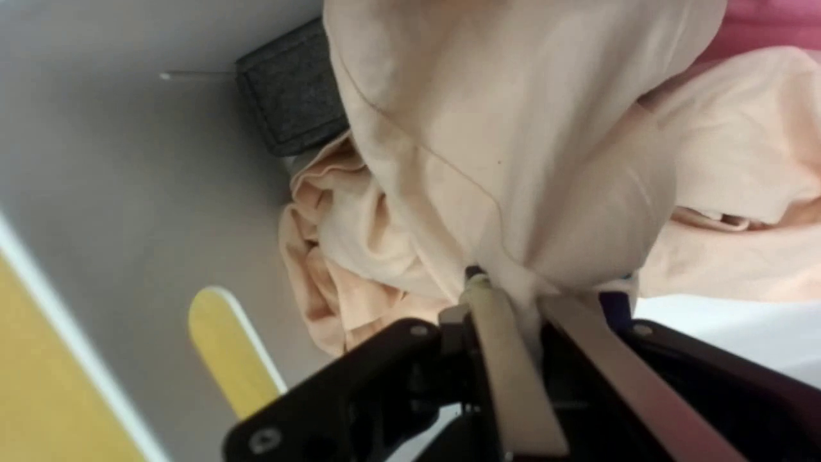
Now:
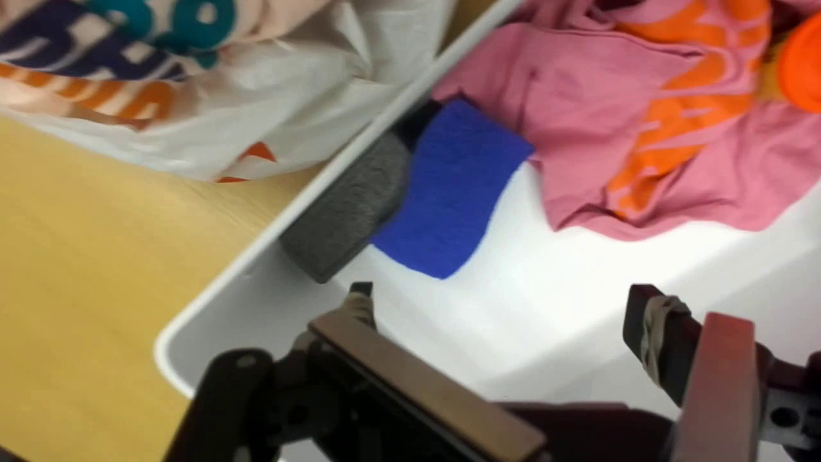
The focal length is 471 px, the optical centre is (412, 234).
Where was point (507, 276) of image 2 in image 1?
hidden
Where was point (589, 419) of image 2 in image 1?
on the gripper
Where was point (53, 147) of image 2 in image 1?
out of view
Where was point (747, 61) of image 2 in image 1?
out of view
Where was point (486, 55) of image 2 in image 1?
out of view
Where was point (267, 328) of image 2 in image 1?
[160, 173]
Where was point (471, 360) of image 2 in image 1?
hidden
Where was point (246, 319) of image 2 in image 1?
[130, 139]
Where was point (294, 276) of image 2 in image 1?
[231, 133]
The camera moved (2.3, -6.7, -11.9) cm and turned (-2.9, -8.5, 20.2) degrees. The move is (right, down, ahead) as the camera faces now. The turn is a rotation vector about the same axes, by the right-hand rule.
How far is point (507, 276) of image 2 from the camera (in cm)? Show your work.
Match in image 1: hidden, so can't triangulate
Depth by eye ~ 38.1 cm
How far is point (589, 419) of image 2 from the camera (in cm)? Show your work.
Match in image 1: it moves with the camera, so can't triangulate
Depth by eye ~ 9.2 cm
